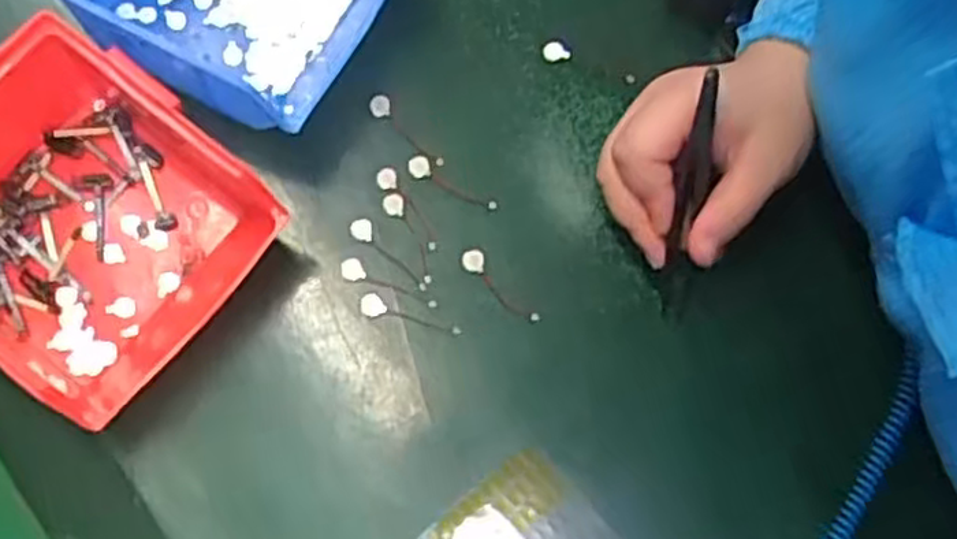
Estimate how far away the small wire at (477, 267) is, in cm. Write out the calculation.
Opposite edges: (464, 251), (536, 323)
True size ~ 4.8 cm
Apparent size = sqrt((536 - 464)**2 + (323 - 251)**2) = 102 px
Focal length ~ 910 px
Distance = focal length * true size / apparent size = 910 * 4.8 / 102 = 42.8 cm
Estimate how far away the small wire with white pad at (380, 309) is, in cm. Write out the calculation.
Opposite edges: (362, 295), (459, 335)
True size ~ 4.8 cm
Apparent size = sqrt((459 - 362)**2 + (335 - 295)**2) = 105 px
Distance = focal length * true size / apparent size = 910 * 4.8 / 105 = 41.6 cm
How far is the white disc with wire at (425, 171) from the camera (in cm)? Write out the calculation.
Opposite edges: (407, 161), (497, 203)
True size ~ 4.8 cm
Apparent size = sqrt((497 - 407)**2 + (203 - 161)**2) = 99 px
Distance = focal length * true size / apparent size = 910 * 4.8 / 99 = 44.1 cm
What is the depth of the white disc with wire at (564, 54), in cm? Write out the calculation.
Opposite edges: (541, 52), (635, 77)
True size ~ 4.8 cm
Apparent size = sqrt((635 - 541)**2 + (77 - 52)**2) = 97 px
Distance = focal length * true size / apparent size = 910 * 4.8 / 97 = 45.0 cm
